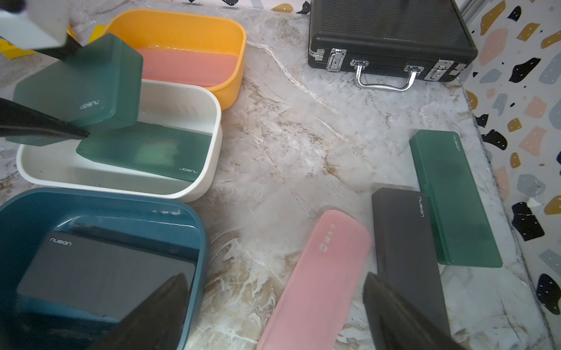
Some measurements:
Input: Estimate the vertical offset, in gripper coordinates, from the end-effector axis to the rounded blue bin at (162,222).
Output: down by 3.7 inches
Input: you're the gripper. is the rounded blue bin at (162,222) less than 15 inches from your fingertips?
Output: yes
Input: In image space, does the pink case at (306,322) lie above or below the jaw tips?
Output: below
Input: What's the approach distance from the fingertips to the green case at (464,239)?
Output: 5.6 inches
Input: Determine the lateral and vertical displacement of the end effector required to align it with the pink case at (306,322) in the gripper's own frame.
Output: right by 1.4 inches; down by 6.5 inches
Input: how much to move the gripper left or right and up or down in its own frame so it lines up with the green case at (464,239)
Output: right by 10.1 inches; down by 4.2 inches
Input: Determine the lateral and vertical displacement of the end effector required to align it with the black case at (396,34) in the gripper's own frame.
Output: right by 8.5 inches; up by 5.5 inches
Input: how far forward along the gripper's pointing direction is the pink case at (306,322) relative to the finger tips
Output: 2.9 inches
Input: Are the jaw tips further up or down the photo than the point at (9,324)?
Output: up
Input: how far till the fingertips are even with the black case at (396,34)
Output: 14.3 inches
